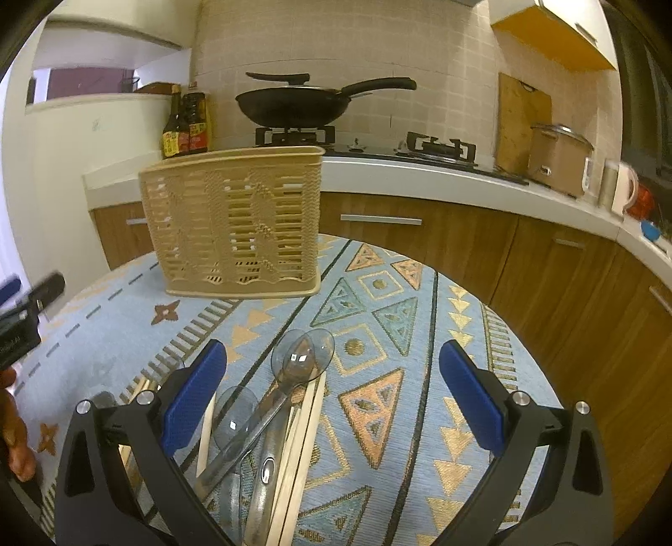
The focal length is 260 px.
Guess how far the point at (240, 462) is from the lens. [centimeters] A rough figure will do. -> about 12cm
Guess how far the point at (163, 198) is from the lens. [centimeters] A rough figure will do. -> about 20cm
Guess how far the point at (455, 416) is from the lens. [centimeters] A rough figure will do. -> about 16cm
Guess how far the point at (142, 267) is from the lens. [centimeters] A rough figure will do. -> about 30cm
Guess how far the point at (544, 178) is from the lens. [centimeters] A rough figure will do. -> about 63cm
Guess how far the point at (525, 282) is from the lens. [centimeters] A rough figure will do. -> about 51cm
